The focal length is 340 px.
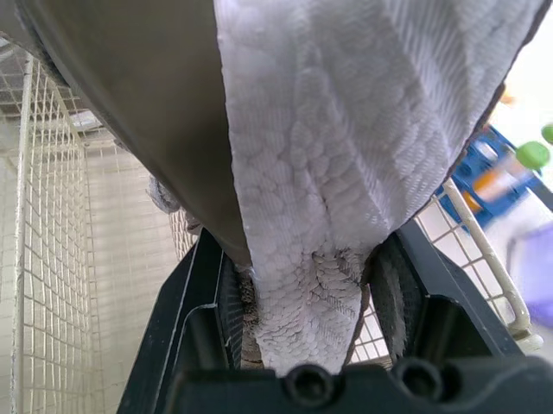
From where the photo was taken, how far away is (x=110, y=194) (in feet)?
1.080

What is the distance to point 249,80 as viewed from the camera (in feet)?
0.197

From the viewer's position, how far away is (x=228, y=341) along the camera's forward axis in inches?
2.60

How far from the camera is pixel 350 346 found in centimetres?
11.0

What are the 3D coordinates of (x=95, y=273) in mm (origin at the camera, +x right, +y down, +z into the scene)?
(-156, 60, 290)

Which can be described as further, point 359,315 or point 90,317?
point 90,317

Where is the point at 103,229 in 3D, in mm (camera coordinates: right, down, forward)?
(-160, 24, 310)

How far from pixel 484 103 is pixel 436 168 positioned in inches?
0.64

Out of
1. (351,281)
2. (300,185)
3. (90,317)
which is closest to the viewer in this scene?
(300,185)

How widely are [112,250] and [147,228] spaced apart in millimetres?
36

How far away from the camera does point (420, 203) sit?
67 millimetres

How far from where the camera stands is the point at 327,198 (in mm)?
61

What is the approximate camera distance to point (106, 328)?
27.1 cm

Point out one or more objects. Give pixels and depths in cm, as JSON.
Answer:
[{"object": "shoe", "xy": [346, 155], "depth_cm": 5.7}]

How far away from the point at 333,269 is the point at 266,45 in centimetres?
5.0

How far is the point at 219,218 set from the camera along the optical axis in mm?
64

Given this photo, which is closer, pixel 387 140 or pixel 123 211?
pixel 387 140

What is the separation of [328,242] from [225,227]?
0.073 feet
